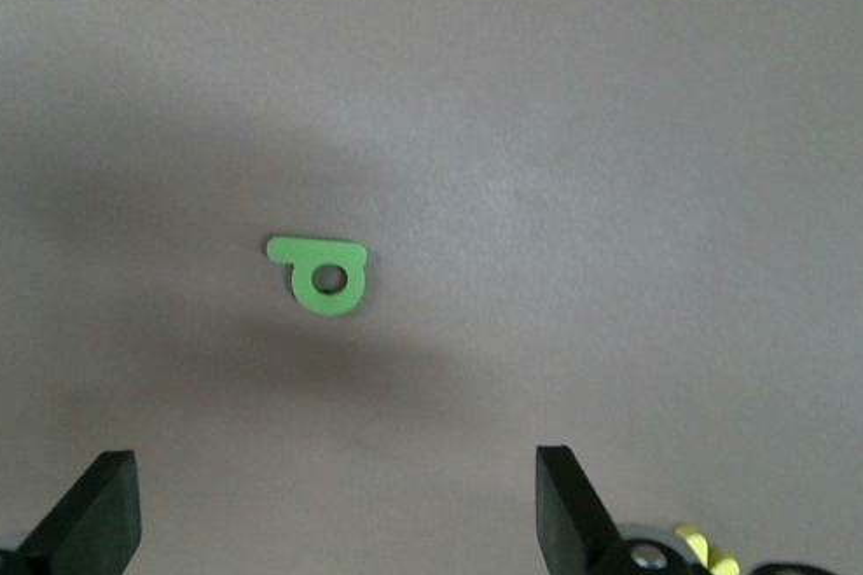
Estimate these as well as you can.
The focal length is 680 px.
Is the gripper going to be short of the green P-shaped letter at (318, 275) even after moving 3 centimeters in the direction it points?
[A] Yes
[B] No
[A] Yes
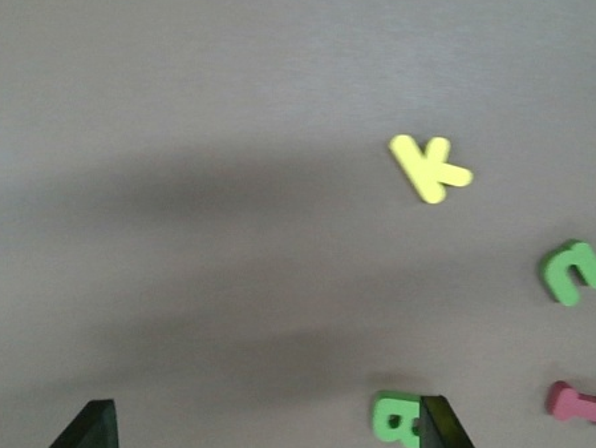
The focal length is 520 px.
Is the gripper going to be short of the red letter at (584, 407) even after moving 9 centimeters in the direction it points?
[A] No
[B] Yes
[A] No
